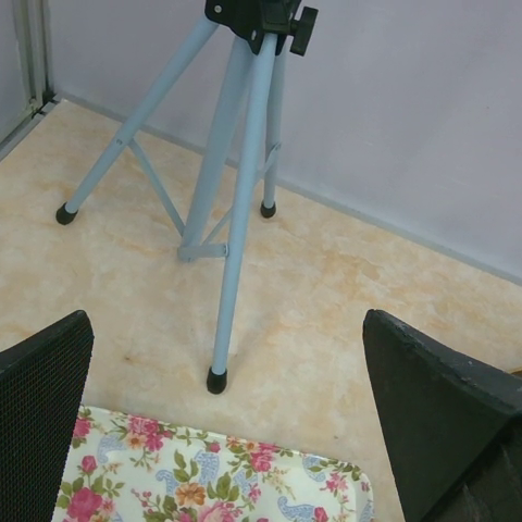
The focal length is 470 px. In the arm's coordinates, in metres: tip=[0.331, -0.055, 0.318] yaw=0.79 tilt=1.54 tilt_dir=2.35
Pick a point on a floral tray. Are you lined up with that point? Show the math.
Floral tray: pixel (153, 472)
Going straight down, the gripper lands at: (131, 509)
Gap right in the image ≈ 0.014 m
Gap up in the image ≈ 0.028 m
Image right, in the arm's axes = (cos(yaw), sin(yaw)) = (cos(0.79), sin(0.79)) = (0.704, 0.710)
Image up, in the arm's axes = (-sin(yaw), cos(yaw)) = (-0.710, 0.704)
Move = gap right * image right + gap up * image up = 0.014 * (0.704, 0.710) + 0.028 * (-0.710, 0.704) = (-0.010, 0.030) m
New position = tip + move = (0.331, -0.055) + (-0.010, 0.030) = (0.321, -0.025) m
Length of the move = sqrt((-0.010)^2 + 0.030^2) = 0.032 m
Lined up (within 0.02 m)? 0.032 >= 0.02, so no
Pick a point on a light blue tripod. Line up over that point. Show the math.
Light blue tripod: pixel (262, 65)
Going straight down, the gripper lands at: (131, 509)
Gap right in the image ≈ 0.027 m
Gap up in the image ≈ 0.200 m
Image right, in the arm's axes = (cos(yaw), sin(yaw)) = (cos(0.79), sin(0.79)) = (0.704, 0.710)
Image up, in the arm's axes = (-sin(yaw), cos(yaw)) = (-0.710, 0.704)
Move = gap right * image right + gap up * image up = 0.027 * (0.704, 0.710) + 0.200 * (-0.710, 0.704) = (-0.123, 0.160) m
New position = tip + move = (0.331, -0.055) + (-0.123, 0.160) = (0.208, 0.105) m
Length of the move = sqrt((-0.123)^2 + 0.160^2) = 0.202 m
Lined up to begin with (within 0.02 m)? 0.202 >= 0.02, so no
